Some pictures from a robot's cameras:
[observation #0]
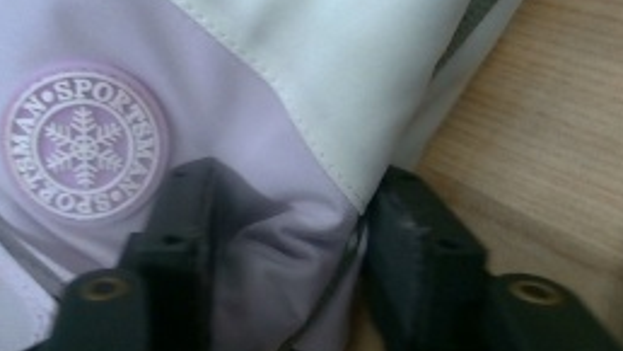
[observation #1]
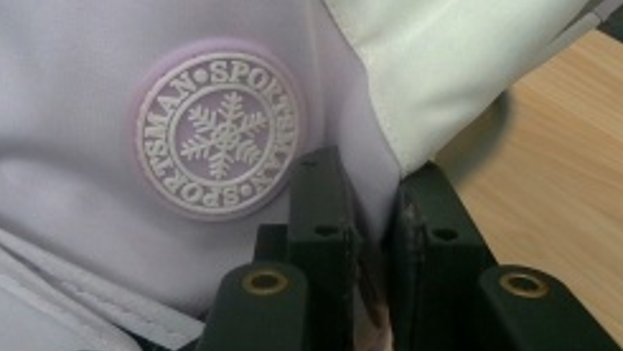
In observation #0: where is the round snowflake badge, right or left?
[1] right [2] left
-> 2
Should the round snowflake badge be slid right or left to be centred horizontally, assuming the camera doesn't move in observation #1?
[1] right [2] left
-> 1
